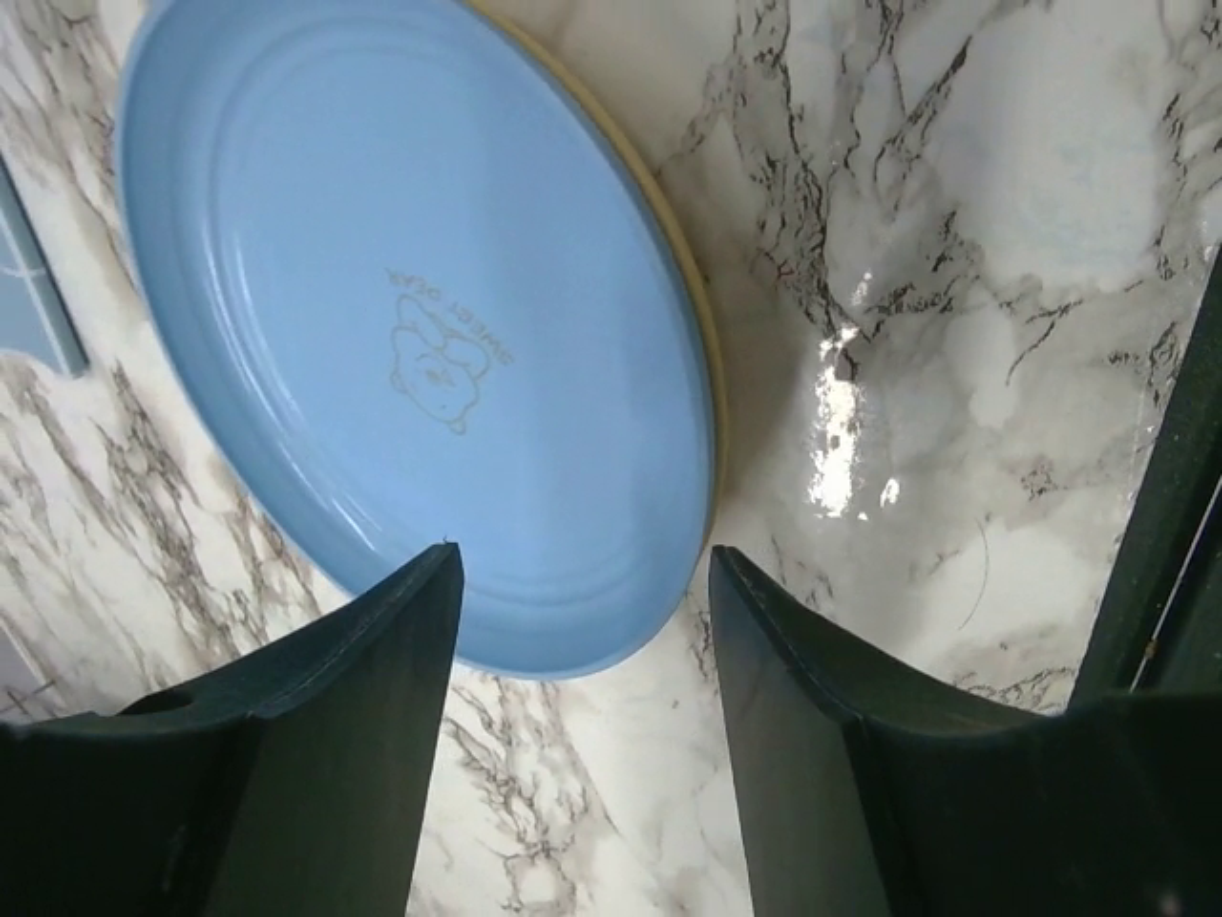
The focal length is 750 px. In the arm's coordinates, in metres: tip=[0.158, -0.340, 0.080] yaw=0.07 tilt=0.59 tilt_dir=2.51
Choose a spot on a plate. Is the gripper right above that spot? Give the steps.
Plate: pixel (417, 276)
Going straight down, the gripper lands at: (682, 455)
Gap right in the picture ≈ -0.082 m
Gap up in the picture ≈ 0.036 m
Picture right, in the arm's axes = (cos(yaw), sin(yaw)) = (cos(0.07), sin(0.07)) = (0.998, 0.070)
Picture up, in the arm's axes = (-sin(yaw), cos(yaw)) = (-0.070, 0.998)
Move = gap right × picture right + gap up × picture up = -0.082 × (0.998, 0.070) + 0.036 × (-0.070, 0.998) = (-0.084, 0.030) m
Target = tip + move = (0.158, -0.340) + (-0.084, 0.030) = (0.074, -0.310) m
Length of the move = √((-0.084)² + 0.030²) = 0.089 m
Lined up (within 0.02 m)? 0.089 ≥ 0.02, so no
